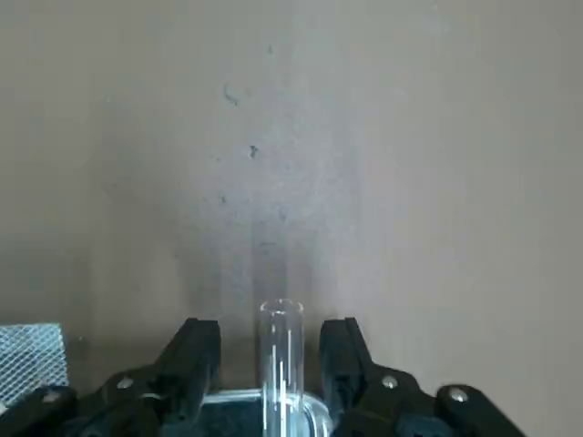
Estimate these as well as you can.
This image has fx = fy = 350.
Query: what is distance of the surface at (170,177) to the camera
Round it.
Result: It's about 19 cm away.
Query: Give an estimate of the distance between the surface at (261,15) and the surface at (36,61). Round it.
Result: About 13 cm apart.
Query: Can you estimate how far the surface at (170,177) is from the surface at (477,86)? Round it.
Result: About 19 cm, straight-line.
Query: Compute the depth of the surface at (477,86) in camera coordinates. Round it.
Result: It's 21 cm away.
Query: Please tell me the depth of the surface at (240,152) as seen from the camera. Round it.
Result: 20 cm from the camera.
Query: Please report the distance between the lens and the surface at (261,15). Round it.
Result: The surface at (261,15) sits about 21 cm away.
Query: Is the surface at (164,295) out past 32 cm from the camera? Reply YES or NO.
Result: NO.
